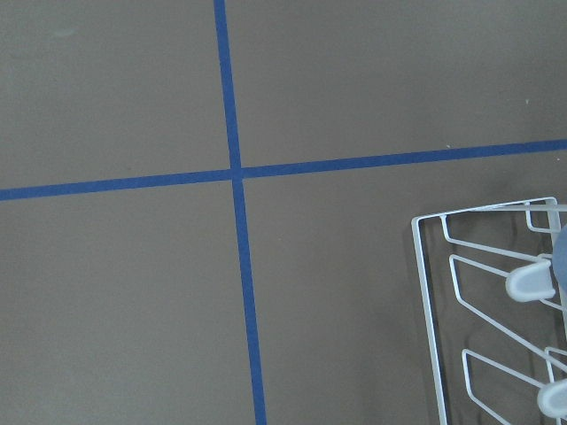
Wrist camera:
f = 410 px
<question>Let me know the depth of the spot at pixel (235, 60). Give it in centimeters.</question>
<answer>37.7 cm.</answer>
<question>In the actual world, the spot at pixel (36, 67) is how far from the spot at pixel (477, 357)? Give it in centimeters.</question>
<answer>48.3 cm.</answer>
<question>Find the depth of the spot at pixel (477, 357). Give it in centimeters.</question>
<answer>37.7 cm.</answer>
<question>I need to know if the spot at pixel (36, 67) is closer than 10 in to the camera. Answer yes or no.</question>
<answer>No.</answer>
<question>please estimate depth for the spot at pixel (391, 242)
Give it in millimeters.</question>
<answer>380 mm.</answer>
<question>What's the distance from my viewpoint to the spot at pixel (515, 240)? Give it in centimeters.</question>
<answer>38.1 cm.</answer>
